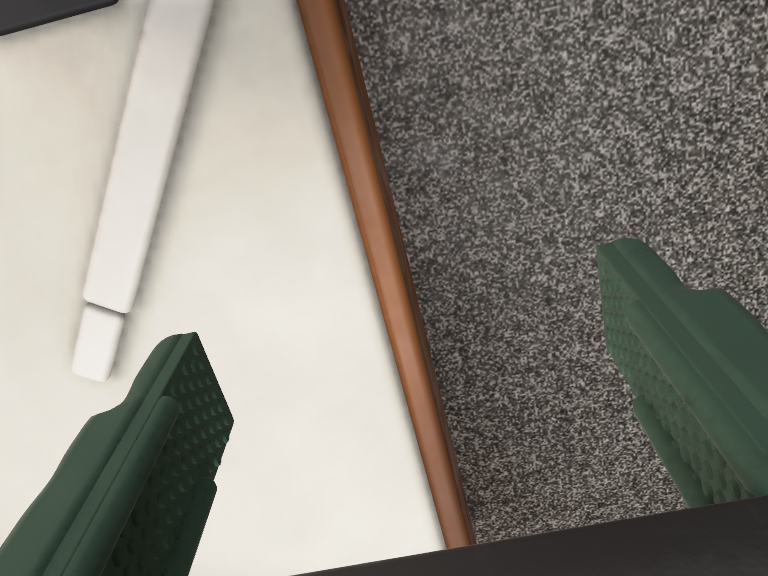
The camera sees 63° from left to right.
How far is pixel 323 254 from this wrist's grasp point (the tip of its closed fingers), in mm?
125

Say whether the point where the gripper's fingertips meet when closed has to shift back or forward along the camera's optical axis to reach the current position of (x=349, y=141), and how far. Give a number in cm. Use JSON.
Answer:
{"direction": "forward", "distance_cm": 9.7}

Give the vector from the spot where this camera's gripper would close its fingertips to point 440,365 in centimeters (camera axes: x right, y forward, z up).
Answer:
(10.0, 101.7, -13.2)

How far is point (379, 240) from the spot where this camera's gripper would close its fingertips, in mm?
120

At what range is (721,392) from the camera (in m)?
0.090

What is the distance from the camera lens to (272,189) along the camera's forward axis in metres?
0.258

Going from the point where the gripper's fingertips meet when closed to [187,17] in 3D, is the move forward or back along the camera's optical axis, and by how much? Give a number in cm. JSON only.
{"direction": "forward", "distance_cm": 7.0}

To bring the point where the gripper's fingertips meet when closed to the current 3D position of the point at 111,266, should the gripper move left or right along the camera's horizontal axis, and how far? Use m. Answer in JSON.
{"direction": "left", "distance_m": 0.119}

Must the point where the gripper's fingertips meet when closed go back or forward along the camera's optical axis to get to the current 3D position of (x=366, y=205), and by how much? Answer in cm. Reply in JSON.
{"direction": "forward", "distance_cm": 10.8}

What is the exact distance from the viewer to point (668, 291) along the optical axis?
0.379 ft

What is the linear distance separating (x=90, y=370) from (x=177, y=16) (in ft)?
0.526

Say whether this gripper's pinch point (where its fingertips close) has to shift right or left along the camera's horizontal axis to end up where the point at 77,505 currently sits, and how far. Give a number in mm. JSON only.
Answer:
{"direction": "left", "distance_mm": 53}

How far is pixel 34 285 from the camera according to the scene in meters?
0.277

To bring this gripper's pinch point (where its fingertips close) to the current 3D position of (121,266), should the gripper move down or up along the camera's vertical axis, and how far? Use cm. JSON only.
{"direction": "up", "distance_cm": 2.1}

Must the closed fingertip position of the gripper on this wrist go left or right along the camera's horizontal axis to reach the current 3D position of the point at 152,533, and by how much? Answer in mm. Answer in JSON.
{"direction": "left", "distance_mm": 46}

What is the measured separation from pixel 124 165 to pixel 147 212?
0.020 metres

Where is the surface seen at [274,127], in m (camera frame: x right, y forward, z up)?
(-0.043, 0.247, 0.063)

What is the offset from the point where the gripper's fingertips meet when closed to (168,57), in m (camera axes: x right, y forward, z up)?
(-0.083, 0.075, 0.096)

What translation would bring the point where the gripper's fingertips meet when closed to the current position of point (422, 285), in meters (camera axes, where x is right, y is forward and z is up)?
(0.063, 0.945, 0.017)
